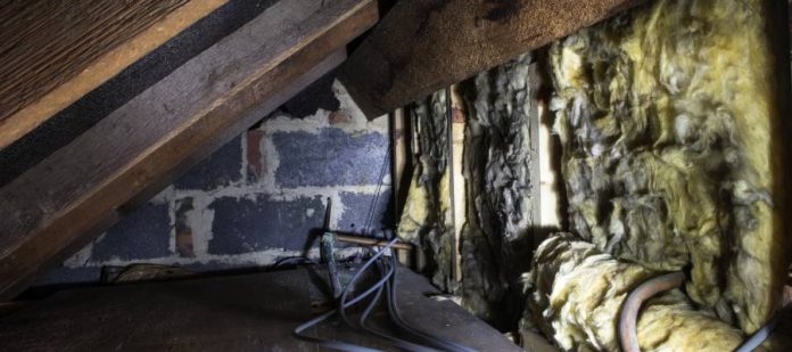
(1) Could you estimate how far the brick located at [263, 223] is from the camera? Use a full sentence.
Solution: Relative to the camera, the brick located at [263, 223] sits at a depth of 2.06 m.
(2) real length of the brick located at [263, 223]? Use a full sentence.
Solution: Physically, the brick located at [263, 223] is about 0.45 m in length.
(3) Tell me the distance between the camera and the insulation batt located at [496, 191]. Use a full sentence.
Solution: The picture puts the insulation batt located at [496, 191] at a depth of 1.39 m.
